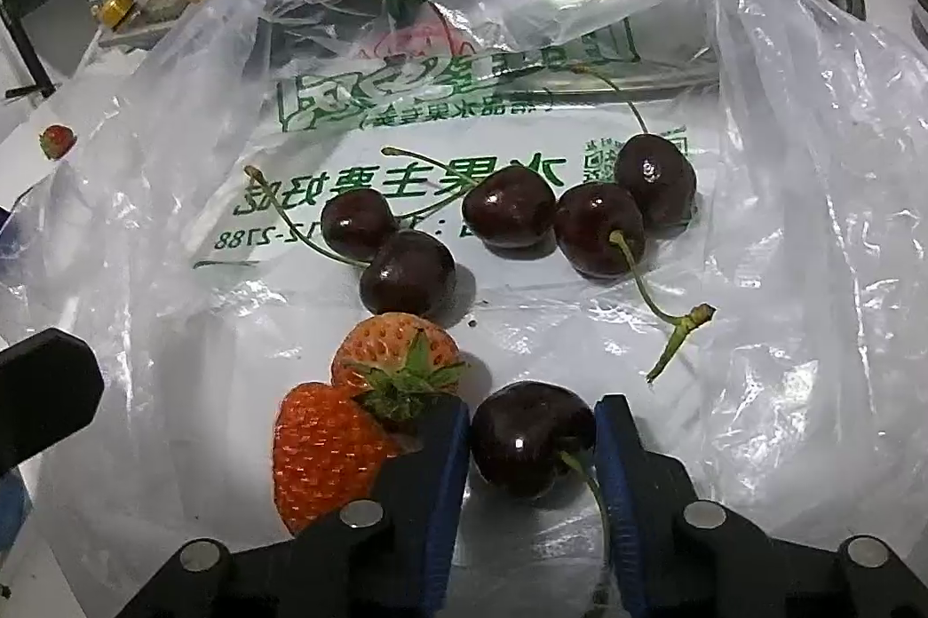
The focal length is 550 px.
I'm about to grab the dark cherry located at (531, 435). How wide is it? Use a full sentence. A gripper closing on the dark cherry located at (531, 435) needs an opening of about 2.7 centimetres.
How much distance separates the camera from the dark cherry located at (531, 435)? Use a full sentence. The dark cherry located at (531, 435) lies at roughly 11.0 centimetres from the camera.
